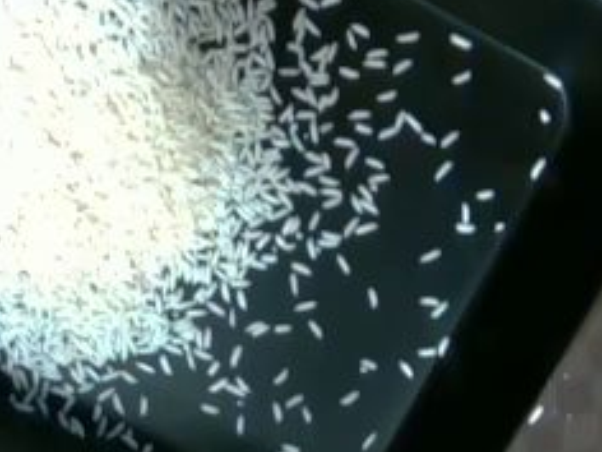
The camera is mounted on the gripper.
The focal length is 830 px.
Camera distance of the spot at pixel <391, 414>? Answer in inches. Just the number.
11.0
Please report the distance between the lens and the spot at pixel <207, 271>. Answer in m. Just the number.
0.257
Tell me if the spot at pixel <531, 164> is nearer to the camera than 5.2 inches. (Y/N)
N
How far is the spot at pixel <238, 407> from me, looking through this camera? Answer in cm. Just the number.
26.6
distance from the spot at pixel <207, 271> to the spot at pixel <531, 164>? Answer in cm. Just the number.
10.7
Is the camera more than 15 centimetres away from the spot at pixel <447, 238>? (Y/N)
Y
